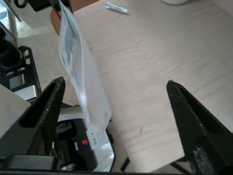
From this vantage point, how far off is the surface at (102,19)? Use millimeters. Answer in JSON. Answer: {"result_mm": 451}
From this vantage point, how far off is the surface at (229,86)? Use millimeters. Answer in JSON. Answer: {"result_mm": 313}
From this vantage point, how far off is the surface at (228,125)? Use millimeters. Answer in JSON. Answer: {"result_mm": 278}
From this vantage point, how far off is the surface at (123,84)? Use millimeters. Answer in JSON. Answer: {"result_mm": 340}
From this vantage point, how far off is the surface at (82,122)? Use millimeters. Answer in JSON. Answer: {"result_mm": 890}
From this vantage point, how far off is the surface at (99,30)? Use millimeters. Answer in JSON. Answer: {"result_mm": 430}
